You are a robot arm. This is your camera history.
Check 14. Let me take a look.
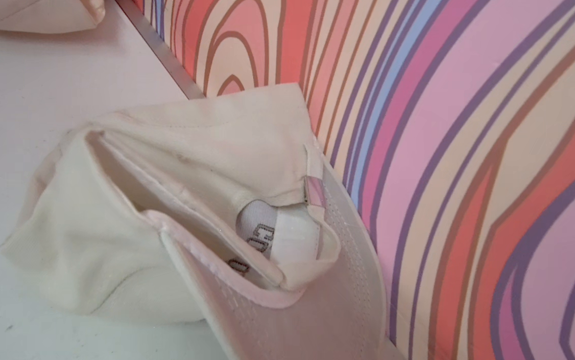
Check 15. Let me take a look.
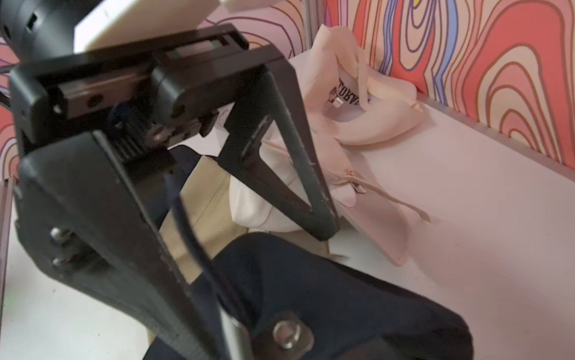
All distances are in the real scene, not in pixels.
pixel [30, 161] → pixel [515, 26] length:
57 cm.
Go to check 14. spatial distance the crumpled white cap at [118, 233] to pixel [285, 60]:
21 cm.
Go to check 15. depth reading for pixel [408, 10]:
62 cm.
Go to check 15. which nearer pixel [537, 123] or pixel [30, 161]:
Pixel [30, 161].
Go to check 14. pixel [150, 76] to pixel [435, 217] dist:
24 cm.
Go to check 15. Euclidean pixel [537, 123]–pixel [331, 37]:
31 cm.
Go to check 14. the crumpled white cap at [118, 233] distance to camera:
12 cm.
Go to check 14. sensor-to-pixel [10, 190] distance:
17 cm.
